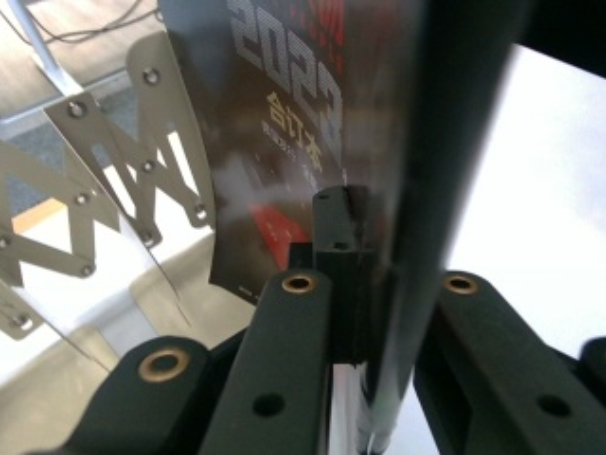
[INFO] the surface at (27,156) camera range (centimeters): 21.9
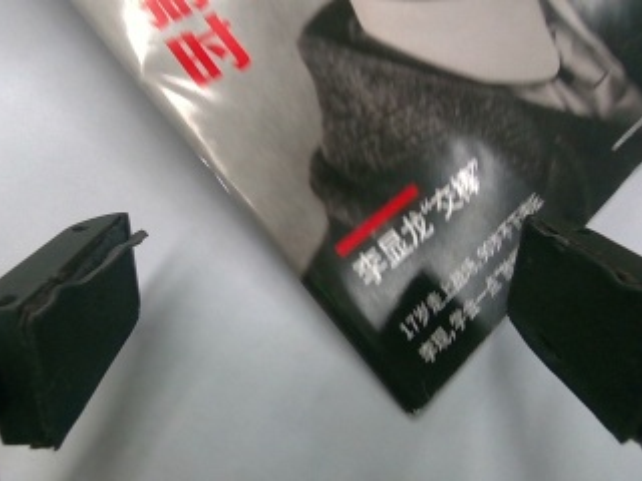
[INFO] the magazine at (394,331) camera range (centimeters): 11.5
